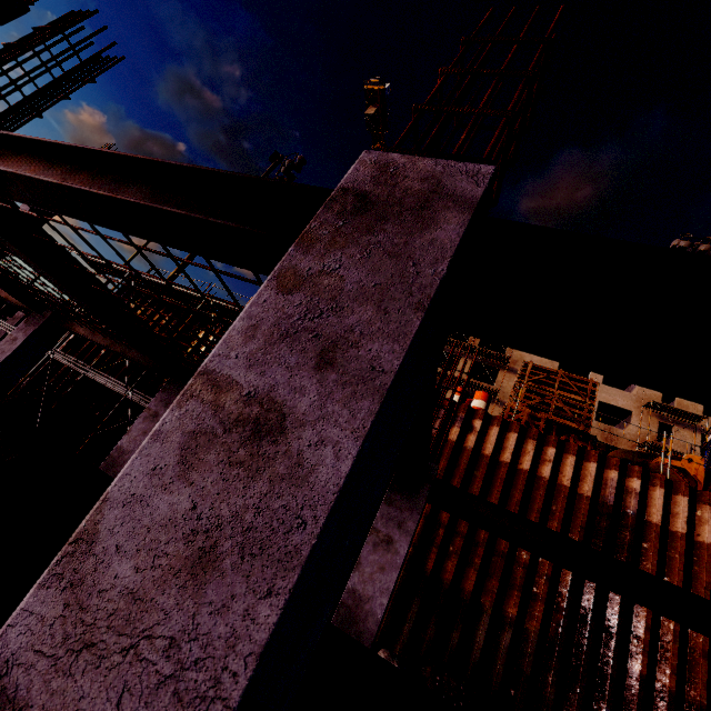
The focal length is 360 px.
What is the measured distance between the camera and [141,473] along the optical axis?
999 millimetres

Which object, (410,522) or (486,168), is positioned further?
(410,522)

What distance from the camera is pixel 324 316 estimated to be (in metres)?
1.19

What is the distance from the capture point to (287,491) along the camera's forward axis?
0.91 m

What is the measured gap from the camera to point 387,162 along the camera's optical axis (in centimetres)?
158

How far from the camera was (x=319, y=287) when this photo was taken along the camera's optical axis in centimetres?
126

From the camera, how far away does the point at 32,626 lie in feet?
2.77

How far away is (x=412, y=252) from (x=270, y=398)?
71 cm

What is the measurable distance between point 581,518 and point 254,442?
10494 mm

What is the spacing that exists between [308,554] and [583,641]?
1024 centimetres

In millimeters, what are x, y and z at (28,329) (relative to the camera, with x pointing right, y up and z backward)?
(-8117, 648, -8820)

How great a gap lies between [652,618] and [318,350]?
35.8ft

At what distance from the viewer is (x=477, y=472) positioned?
9781mm

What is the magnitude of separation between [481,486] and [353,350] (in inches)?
384

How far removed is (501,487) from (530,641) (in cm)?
323

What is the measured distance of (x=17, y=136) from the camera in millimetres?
2703

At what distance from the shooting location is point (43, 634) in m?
0.83

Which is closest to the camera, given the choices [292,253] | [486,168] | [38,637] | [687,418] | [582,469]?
[38,637]

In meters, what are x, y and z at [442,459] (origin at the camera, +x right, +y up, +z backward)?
(2.47, -2.94, -10.07)

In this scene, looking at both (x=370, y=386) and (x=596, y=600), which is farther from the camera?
(x=596, y=600)

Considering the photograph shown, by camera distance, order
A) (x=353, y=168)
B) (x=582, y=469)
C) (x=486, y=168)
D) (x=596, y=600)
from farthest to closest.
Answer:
(x=582, y=469)
(x=596, y=600)
(x=353, y=168)
(x=486, y=168)

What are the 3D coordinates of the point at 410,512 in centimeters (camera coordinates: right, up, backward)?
(84, -239, -541)

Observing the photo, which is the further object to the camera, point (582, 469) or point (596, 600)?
point (582, 469)
